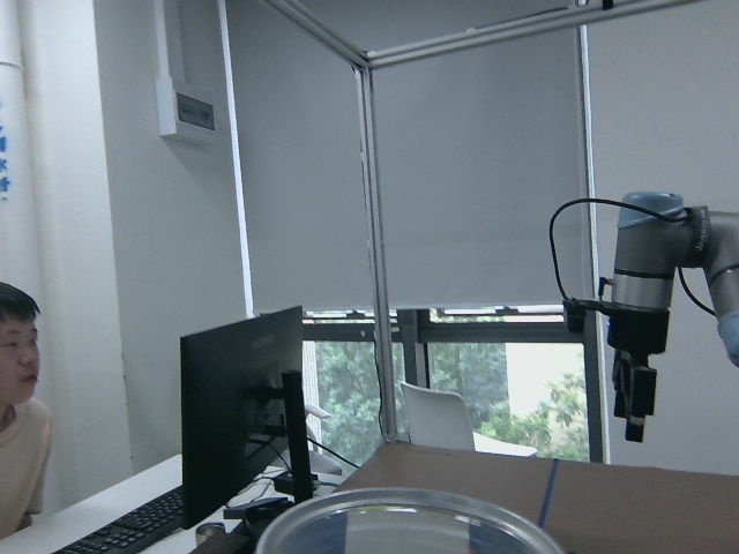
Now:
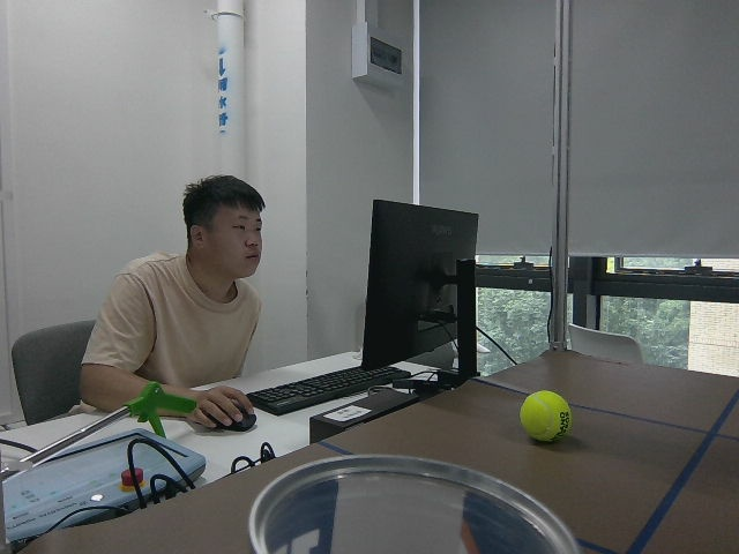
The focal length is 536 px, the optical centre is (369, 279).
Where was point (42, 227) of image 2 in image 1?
out of view
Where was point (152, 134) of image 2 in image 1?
out of view
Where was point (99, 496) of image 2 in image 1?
out of view
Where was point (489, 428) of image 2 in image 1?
out of view
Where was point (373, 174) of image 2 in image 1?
[193, 238]
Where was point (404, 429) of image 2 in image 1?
out of view
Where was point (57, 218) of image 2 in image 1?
out of view
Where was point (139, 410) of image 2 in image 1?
out of view
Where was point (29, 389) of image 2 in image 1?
out of view
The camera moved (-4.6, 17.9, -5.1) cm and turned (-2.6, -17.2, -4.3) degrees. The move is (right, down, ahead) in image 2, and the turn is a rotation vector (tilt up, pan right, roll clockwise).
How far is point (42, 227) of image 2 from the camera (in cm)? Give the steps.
Match in image 1: out of view, so can't triangulate
Depth by eye ≈ 215.9 cm
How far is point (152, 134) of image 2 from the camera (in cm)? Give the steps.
Match in image 1: out of view, so can't triangulate
Depth by eye ≈ 246.3 cm
